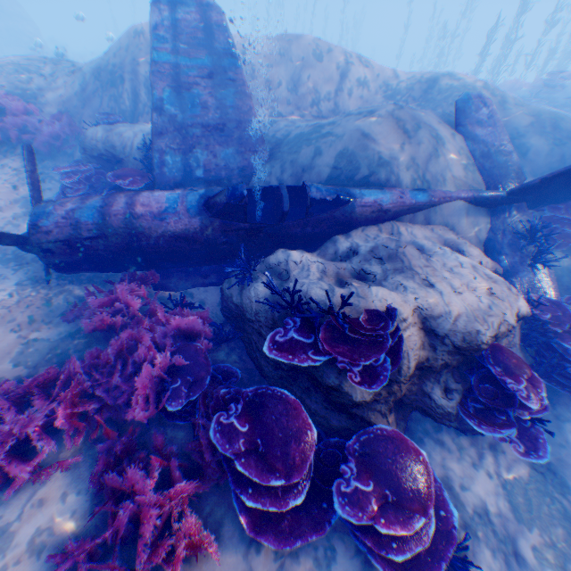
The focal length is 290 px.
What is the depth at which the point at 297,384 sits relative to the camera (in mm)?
4047

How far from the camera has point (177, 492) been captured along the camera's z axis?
3.03m

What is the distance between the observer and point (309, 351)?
3.14 metres

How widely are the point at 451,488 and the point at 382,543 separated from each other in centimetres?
168

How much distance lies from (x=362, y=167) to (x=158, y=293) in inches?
182

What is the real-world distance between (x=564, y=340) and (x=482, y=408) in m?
2.23

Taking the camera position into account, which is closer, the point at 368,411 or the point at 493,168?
the point at 368,411

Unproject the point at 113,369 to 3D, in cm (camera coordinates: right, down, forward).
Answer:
(-246, 121, 409)

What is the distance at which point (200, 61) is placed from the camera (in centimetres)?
698

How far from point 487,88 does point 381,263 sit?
27.0ft

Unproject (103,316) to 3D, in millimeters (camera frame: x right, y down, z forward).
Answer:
(-2859, 485, 4496)

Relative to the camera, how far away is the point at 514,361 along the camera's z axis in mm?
3619

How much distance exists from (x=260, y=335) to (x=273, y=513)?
6.92 ft

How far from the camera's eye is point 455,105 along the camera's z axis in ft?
20.8

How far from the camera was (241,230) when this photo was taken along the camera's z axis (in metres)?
5.03

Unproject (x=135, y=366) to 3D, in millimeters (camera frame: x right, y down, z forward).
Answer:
(-2170, 1165, 4121)

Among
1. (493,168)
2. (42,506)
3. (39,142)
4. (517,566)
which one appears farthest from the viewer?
(39,142)

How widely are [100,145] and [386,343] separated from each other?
8.76 meters

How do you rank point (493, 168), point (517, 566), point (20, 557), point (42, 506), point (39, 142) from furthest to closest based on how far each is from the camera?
point (39, 142) → point (493, 168) → point (517, 566) → point (42, 506) → point (20, 557)

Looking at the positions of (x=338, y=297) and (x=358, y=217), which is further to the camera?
(x=358, y=217)

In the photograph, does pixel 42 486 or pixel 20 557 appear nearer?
pixel 20 557

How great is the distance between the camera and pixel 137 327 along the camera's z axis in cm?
461

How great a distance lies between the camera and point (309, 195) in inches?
187
